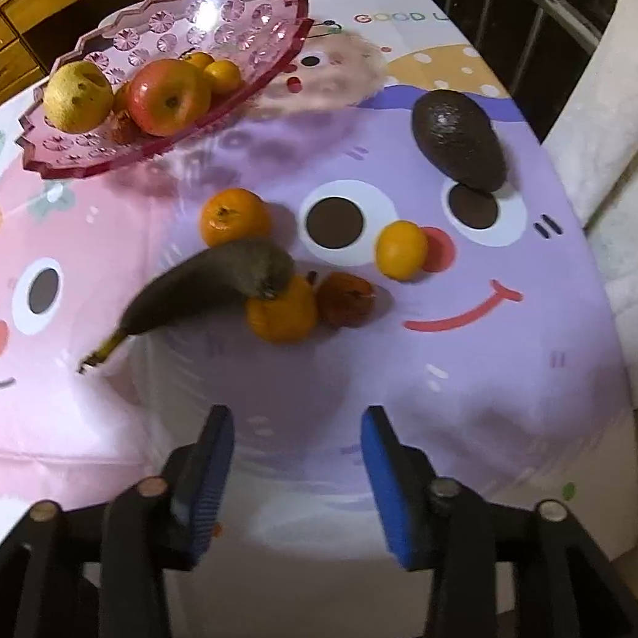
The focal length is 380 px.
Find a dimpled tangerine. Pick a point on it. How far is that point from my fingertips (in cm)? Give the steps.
Where the fingertips would meet: at (300, 421), depth ≈ 12.9 cm
Dimpled tangerine: at (282, 312), depth ≈ 19.7 cm
Ahead = object depth − fingertip depth = 19.7 − 12.9 = 6.8 cm
Right of the fingertips ≈ -0.9 cm
Down from the fingertips ≈ -3.9 cm
Distance = √(ahead² + right² + down²) = √(6.8² + (-0.9)² + (-3.9)²) = 7.9 cm
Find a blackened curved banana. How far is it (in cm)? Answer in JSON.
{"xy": [204, 290], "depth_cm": 21.1}
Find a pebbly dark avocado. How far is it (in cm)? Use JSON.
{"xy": [460, 139], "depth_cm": 20.5}
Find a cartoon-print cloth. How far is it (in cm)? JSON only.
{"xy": [479, 362], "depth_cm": 21.0}
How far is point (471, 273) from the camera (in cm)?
22.4
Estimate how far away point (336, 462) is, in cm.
20.6
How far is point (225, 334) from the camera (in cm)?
23.5
